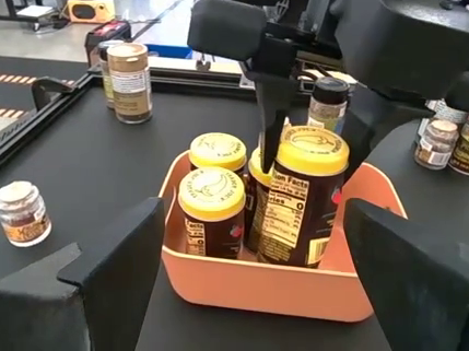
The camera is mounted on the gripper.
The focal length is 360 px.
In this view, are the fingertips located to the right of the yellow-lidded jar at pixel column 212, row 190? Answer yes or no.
yes

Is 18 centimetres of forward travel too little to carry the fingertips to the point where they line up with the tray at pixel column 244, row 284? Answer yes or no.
no

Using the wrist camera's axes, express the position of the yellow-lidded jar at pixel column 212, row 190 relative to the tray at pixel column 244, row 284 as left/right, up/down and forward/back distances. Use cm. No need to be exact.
left: 2 centimetres, up: 7 centimetres and back: 0 centimetres

